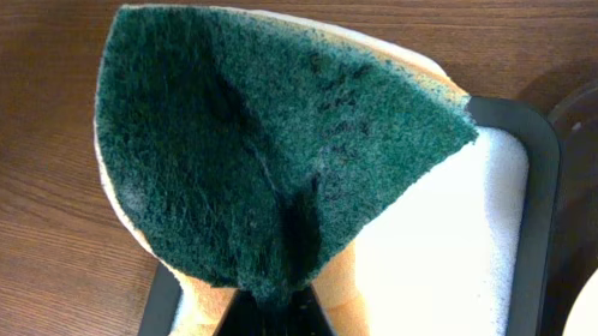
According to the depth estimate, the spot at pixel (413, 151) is 8 cm from the camera.
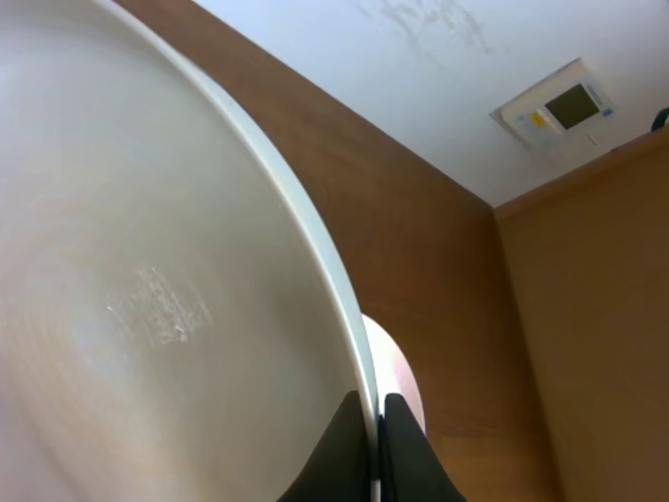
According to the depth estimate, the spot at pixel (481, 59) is 57 cm from the camera.
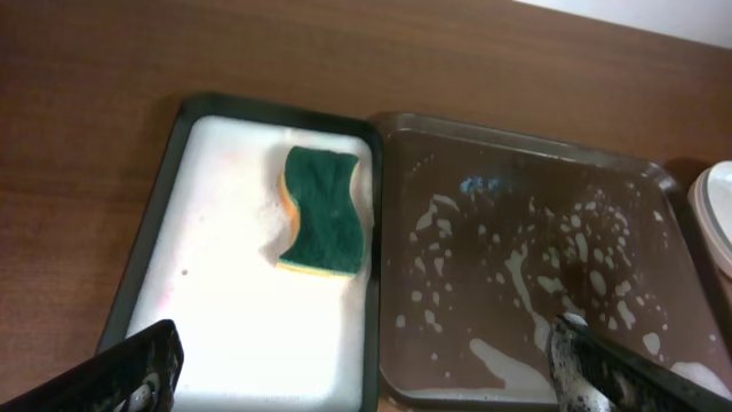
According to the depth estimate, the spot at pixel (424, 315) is 33 cm from the camera.
